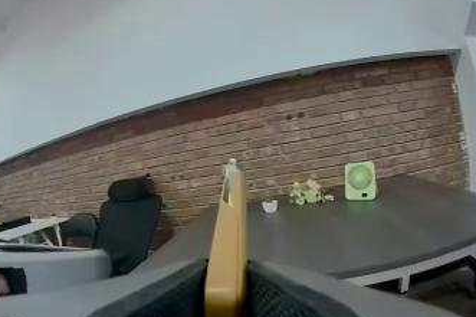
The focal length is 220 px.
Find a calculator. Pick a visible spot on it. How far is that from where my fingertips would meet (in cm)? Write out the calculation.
Where the fingertips would meet: pixel (219, 259), depth: about 10.7 cm
Calculator: pixel (225, 255), depth: about 10.1 cm
Forward = object depth - fingertip depth = 10.1 - 10.7 = -0.6 cm
Right of the fingertips: about 0.3 cm
Down from the fingertips: about -0.4 cm
Total distance = sqrt(forward^2 + right^2 + down^2) = sqrt((-0.6)^2 + 0.3^2 + (-0.4)^2) = 0.8 cm
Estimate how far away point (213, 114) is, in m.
1.317
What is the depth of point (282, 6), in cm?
105.6
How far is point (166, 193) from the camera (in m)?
1.413
